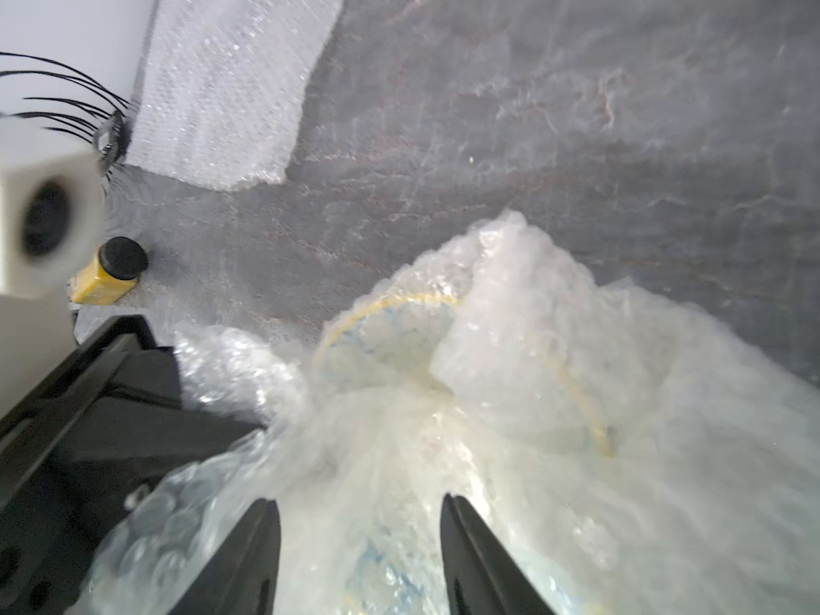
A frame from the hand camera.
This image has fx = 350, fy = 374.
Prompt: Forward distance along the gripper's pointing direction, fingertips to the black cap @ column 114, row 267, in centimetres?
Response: 29 centimetres.

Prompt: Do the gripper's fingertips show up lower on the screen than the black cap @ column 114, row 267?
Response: Yes.

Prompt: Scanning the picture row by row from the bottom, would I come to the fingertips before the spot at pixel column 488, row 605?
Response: No.

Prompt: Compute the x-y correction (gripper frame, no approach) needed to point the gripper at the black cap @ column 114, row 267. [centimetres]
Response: 26 centimetres left, 4 centimetres down.

